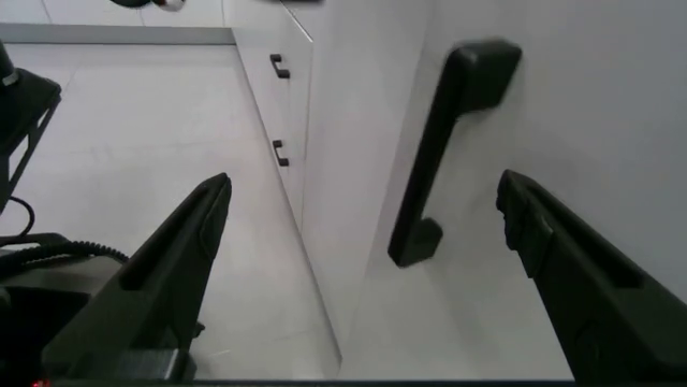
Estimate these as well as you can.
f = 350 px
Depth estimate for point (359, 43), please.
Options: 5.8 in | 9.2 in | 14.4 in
14.4 in
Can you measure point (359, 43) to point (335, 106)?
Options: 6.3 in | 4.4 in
4.4 in
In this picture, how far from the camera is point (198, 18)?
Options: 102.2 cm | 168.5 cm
168.5 cm
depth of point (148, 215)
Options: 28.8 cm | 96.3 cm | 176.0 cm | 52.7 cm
96.3 cm
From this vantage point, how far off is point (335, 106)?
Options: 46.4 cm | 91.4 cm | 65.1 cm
46.4 cm
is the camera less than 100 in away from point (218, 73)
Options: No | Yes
Yes
